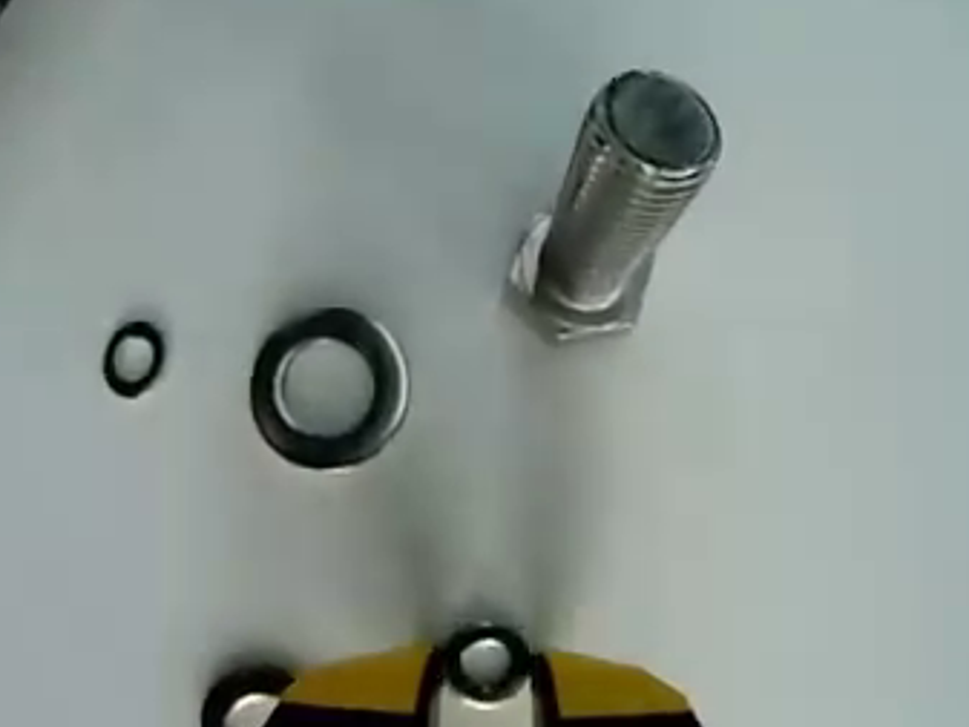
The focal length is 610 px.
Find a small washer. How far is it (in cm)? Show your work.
Position in the image: (332, 326)
Endpoints: (329, 308), (329, 469)
Size in pixels = 469 - 308 = 161 px
Real size ≈ 3.5 cm
Distance from the camera = focal length * real size / size in pixels = 610 * 3.5 / 161 = 13.3 cm
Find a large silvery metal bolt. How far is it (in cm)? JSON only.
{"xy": [645, 159], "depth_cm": 7.1}
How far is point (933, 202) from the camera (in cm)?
14.2
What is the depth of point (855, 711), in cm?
11.5
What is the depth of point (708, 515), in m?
0.126
